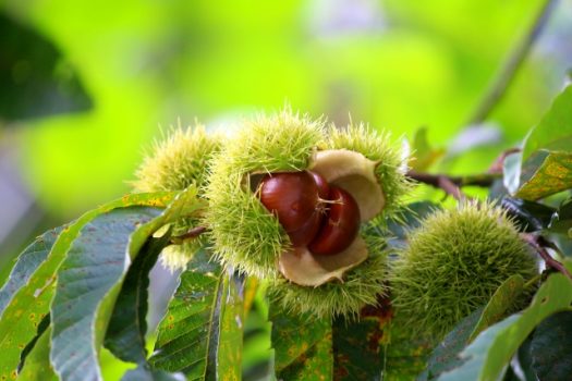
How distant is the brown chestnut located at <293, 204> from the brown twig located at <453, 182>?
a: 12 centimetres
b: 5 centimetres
a: 12 centimetres
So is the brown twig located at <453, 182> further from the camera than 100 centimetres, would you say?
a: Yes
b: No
b: No
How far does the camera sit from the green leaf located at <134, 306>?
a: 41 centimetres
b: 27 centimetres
a: 41 centimetres
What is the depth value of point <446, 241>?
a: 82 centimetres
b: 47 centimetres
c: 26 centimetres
b: 47 centimetres
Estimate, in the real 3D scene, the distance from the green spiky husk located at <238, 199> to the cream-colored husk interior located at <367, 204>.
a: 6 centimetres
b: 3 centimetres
a: 6 centimetres
